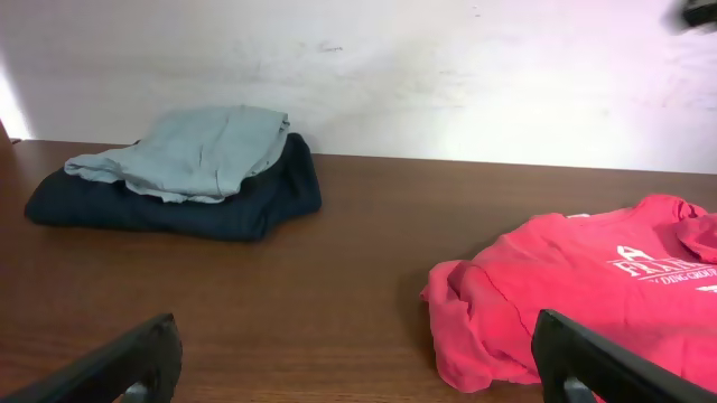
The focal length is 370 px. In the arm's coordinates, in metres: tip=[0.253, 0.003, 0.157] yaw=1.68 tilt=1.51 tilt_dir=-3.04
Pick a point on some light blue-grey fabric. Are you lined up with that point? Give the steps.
Light blue-grey fabric: at (210, 146)
Going straight down, the gripper lands: below the picture
Error right in the picture ≈ -0.173 m
Error up in the picture ≈ 0.344 m
Picture right, in the arm's axes = (cos(yaw), sin(yaw)) = (cos(1.68), sin(1.68)) = (-0.109, 0.994)
Picture up, in the arm's axes = (-sin(yaw), cos(yaw)) = (-0.994, -0.109)
Move = error right × picture right + error up × picture up = -0.173 × (-0.109, 0.994) + 0.344 × (-0.994, -0.109) = (-0.323, -0.209) m
Goal = tip + move = (0.253, 0.003) + (-0.323, -0.209) = (-0.070, -0.206) m
Length of the move = √((-0.323)² + (-0.209)²) = 0.385 m
Lined up (within 0.02 m)? 0.385 ≥ 0.02, so no
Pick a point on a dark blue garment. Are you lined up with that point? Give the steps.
Dark blue garment: at (73, 202)
Going straight down, the gripper lands: below the picture
Error right in the picture ≈ -0.305 m
Error up in the picture ≈ 0.277 m
Picture right, in the arm's axes = (cos(yaw), sin(yaw)) = (cos(1.68), sin(1.68)) = (-0.109, 0.994)
Picture up, in the arm's axes = (-sin(yaw), cos(yaw)) = (-0.994, -0.109)
Move = error right × picture right + error up × picture up = -0.305 × (-0.109, 0.994) + 0.277 × (-0.994, -0.109) = (-0.242, -0.333) m
Goal = tip + move = (0.253, 0.003) + (-0.242, -0.333) = (0.011, -0.330) m
Length of the move = √((-0.242)² + (-0.333)²) = 0.412 m
Lined up (within 0.02 m)? 0.412 ≥ 0.02, so no
